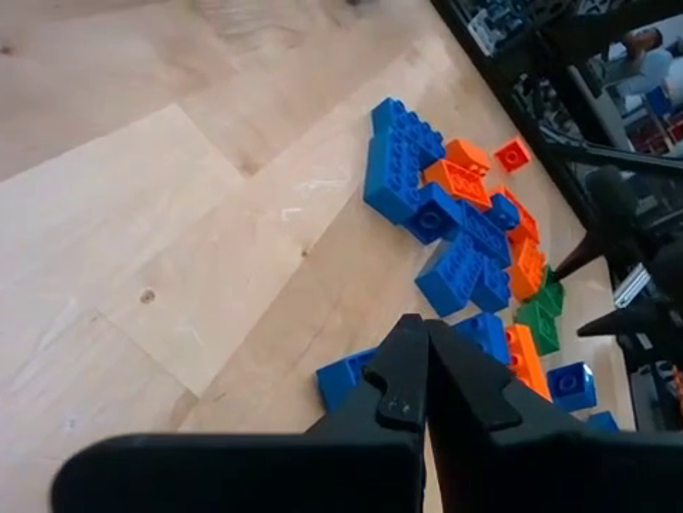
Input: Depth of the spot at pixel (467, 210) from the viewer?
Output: 359 mm.
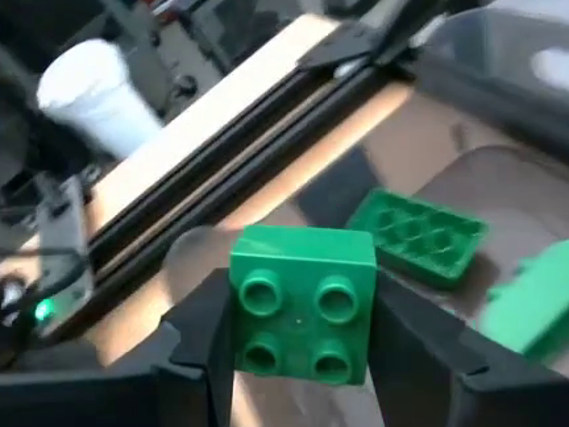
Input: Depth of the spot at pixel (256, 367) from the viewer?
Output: 91 mm.
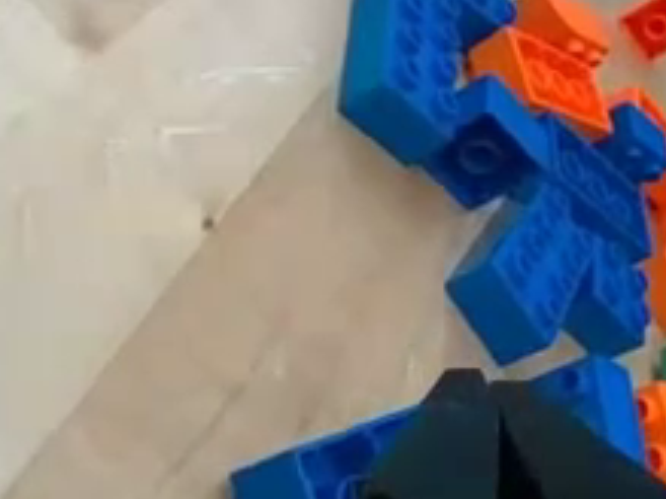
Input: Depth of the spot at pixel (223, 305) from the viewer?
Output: 230 mm.
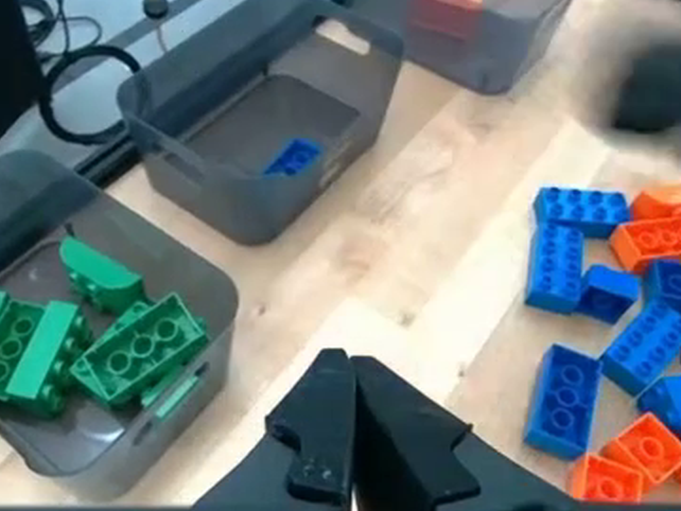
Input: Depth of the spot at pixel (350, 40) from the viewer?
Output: 527 mm.
